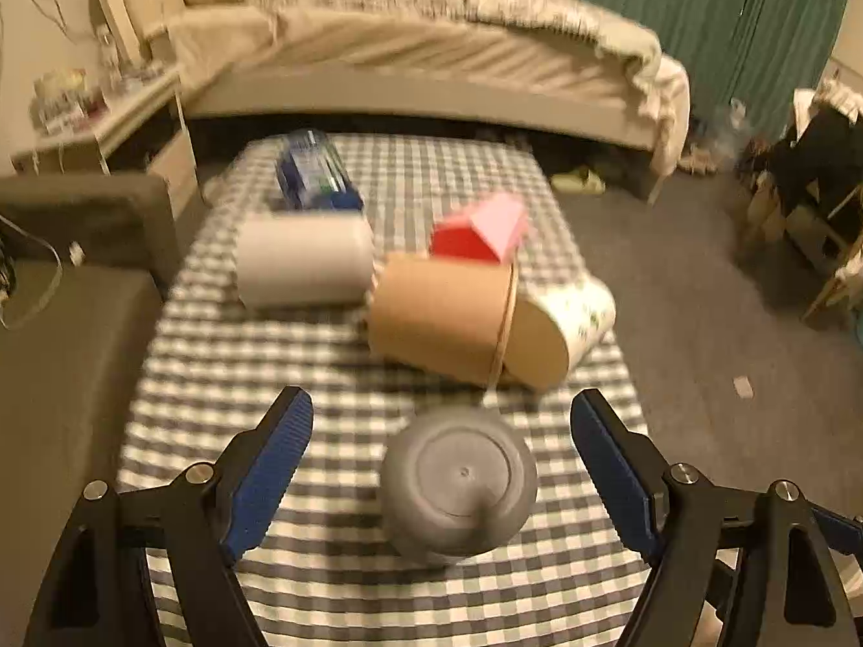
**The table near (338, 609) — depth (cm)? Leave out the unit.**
17.0

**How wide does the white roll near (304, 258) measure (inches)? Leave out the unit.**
2.8

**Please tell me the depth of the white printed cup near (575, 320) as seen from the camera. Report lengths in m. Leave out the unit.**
0.261

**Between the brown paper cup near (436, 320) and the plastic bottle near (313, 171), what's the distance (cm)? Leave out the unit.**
19.2

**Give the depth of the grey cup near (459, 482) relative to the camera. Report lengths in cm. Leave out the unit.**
14.5

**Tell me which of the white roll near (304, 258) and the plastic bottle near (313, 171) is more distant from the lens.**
plastic bottle

